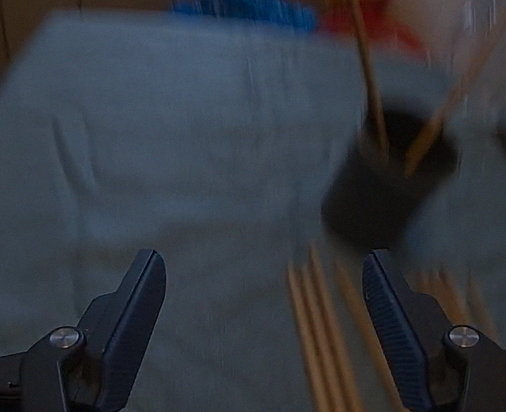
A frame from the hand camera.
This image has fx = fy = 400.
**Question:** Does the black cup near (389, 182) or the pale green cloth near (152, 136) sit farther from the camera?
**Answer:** pale green cloth

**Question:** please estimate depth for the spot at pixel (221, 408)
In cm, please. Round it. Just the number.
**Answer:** 23

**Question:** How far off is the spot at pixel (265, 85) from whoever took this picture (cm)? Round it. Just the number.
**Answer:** 45

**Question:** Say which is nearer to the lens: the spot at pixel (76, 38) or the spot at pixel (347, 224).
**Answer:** spot at pixel (347, 224)

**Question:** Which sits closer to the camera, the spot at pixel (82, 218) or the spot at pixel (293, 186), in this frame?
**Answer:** spot at pixel (82, 218)

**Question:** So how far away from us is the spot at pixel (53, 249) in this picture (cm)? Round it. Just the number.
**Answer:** 27

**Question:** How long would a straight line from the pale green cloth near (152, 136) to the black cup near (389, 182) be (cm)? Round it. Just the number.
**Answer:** 22

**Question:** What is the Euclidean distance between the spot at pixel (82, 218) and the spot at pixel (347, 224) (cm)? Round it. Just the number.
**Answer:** 20

